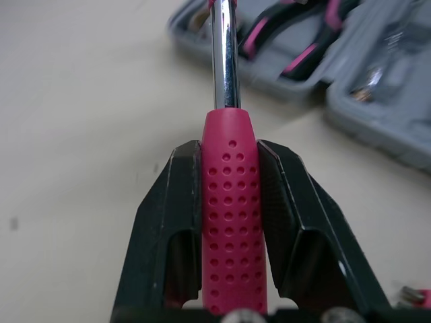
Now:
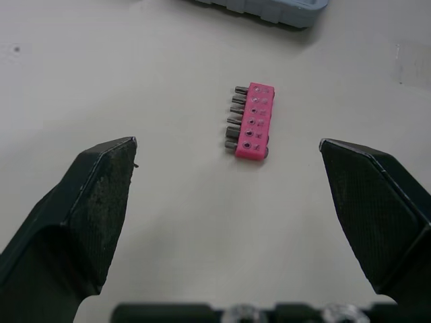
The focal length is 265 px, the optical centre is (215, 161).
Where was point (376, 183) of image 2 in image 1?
on the gripper
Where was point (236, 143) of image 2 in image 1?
out of view
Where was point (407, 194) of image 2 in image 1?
on the gripper
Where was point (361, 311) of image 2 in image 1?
on the gripper
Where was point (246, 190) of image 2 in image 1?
out of view
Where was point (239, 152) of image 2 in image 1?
out of view
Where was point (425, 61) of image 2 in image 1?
out of view
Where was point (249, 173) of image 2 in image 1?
out of view
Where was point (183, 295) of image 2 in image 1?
out of view
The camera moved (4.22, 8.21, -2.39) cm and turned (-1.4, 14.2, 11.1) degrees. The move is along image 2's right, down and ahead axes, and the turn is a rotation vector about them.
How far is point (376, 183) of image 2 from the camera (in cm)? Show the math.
Match in image 1: it moves with the camera, so can't triangulate
Depth by eye: about 6.7 cm
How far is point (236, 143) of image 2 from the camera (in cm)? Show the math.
Match in image 1: out of view, so can't triangulate
Depth by eye: about 15.6 cm
